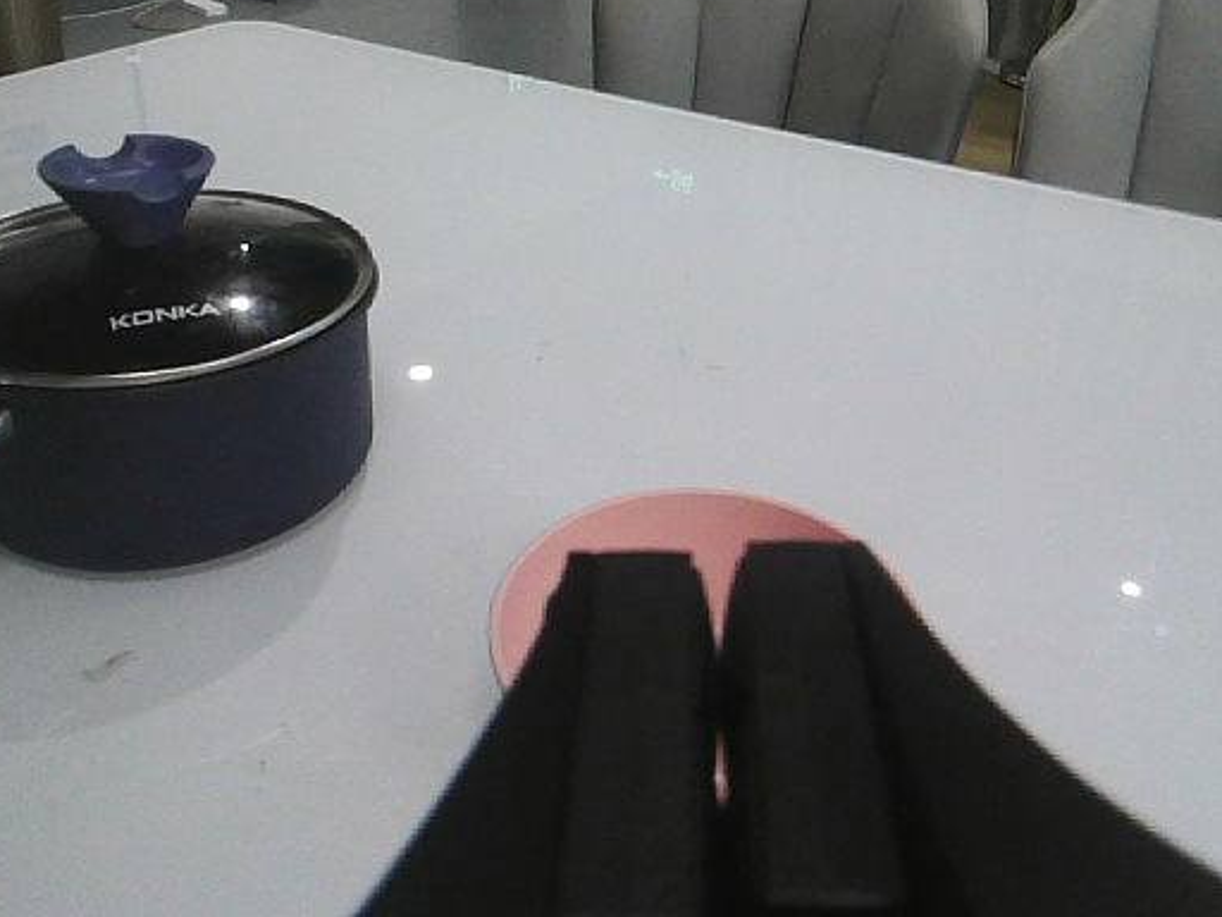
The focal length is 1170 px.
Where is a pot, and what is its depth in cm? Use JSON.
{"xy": [153, 397], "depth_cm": 40.7}
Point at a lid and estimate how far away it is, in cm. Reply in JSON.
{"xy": [41, 302], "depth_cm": 43.6}
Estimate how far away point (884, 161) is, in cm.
93.1
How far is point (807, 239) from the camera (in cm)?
78.6
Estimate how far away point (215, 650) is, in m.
0.418
